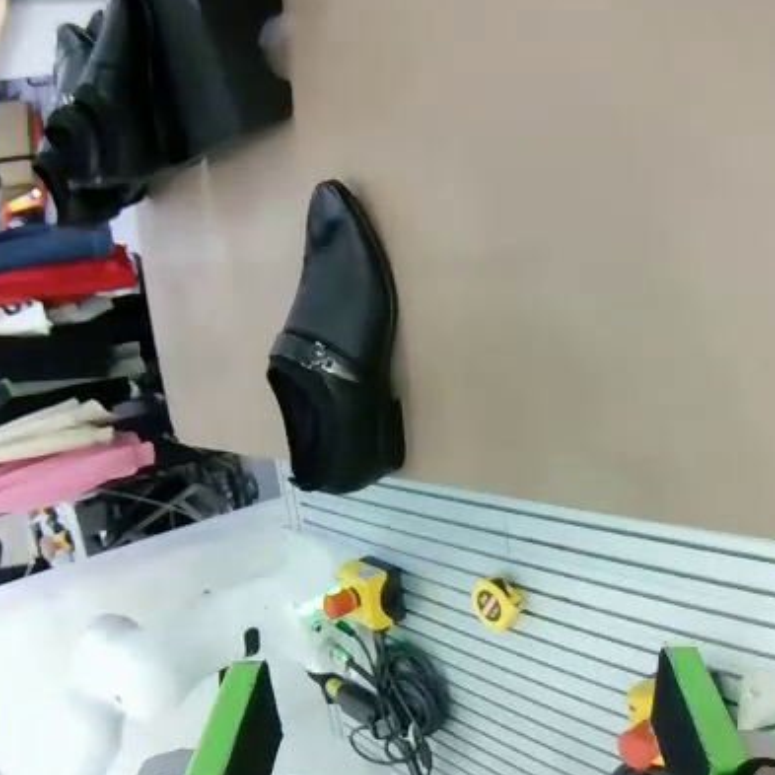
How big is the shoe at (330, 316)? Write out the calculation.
Real size ≈ 27.6 cm
Endpoints: (324, 182), (339, 491)
Size in the image = sqrt((339 - 324)^2 + (491 - 182)^2) = 309 px
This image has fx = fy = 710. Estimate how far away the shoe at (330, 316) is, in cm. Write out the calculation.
Distance = focal length * real size / size in the image = 710 * 27.6 / 309 = 63.4 cm
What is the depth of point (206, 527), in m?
2.266
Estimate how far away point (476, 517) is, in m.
0.820
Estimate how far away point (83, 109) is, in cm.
62.1
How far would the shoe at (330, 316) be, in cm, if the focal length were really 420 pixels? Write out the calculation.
Distance = focal length * real size / size in the image = 420 * 27.6 / 309 = 37.5 cm
